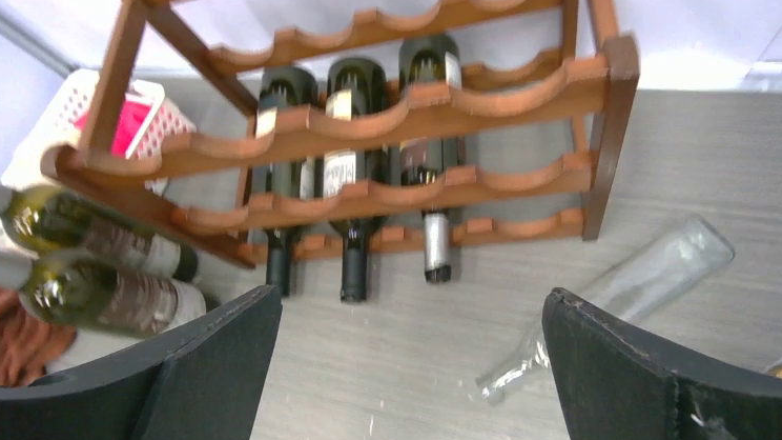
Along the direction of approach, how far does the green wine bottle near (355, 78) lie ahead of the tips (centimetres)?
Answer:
approx. 41.0 centimetres
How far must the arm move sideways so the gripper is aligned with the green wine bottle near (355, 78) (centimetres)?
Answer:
6.9 centimetres left
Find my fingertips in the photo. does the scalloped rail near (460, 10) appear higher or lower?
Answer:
higher
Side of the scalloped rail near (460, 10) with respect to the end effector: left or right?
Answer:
right
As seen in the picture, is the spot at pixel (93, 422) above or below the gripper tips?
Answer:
below
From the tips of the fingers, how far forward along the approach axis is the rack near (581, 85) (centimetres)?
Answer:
approx. 15.6 centimetres
